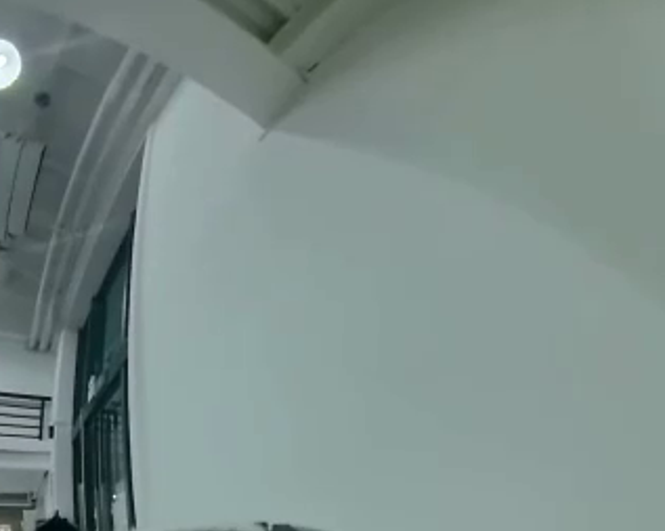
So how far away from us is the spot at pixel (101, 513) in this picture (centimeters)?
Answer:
179.7 cm
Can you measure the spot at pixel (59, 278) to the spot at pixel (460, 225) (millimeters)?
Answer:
5620 mm
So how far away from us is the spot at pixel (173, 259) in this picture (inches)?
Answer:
52.3 in
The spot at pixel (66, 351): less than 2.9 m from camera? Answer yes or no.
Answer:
no
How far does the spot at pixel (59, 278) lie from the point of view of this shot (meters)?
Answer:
3.962 m
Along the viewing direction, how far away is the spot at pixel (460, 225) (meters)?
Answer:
0.546 m
